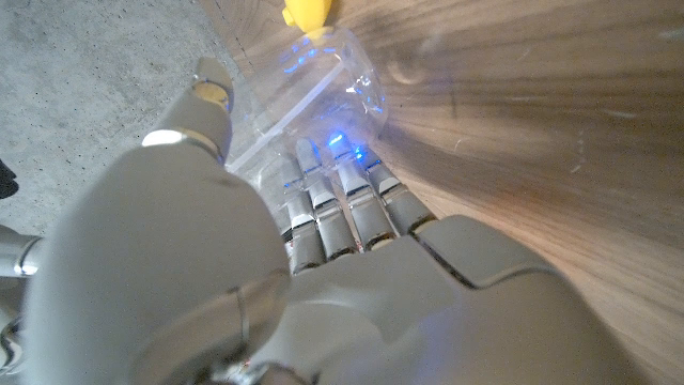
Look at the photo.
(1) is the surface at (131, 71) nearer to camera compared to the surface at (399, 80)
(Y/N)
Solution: N
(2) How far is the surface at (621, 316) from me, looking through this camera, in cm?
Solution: 12.0 cm
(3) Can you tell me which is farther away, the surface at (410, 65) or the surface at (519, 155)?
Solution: the surface at (410, 65)
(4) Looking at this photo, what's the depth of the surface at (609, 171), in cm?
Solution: 9.0 cm
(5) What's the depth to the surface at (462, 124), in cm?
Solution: 13.5 cm
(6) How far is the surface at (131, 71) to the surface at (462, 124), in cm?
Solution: 84.6 cm
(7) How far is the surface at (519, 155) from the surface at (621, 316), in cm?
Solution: 9.1 cm
